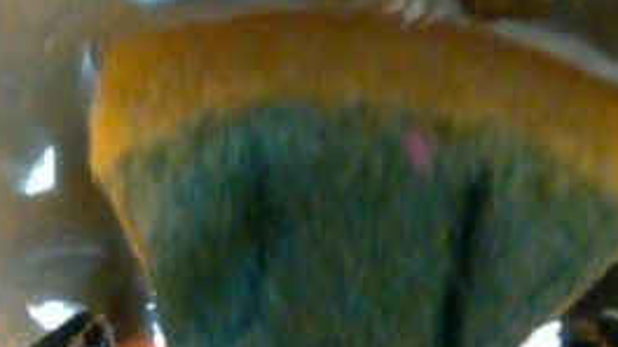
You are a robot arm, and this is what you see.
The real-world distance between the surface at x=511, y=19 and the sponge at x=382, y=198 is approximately 2.2 centimeters.
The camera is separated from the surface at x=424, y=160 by 7.2 centimeters.
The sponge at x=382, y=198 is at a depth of 7.3 centimeters.
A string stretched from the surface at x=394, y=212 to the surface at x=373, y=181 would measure 0.4 centimeters.
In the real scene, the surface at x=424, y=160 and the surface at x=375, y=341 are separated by 1.9 centimeters, point to point.
